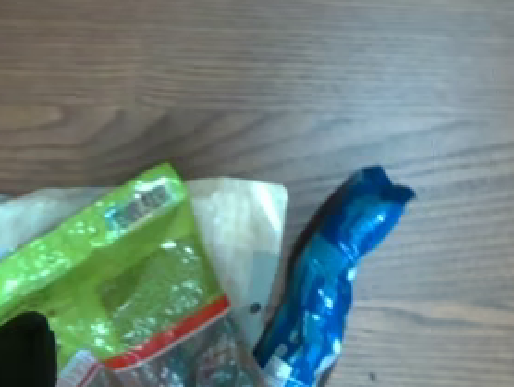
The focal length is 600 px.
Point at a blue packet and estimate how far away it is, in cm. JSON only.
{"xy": [298, 352], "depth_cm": 35.0}
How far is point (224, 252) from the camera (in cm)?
37.2
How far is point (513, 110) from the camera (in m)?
0.407
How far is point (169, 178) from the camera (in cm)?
34.5
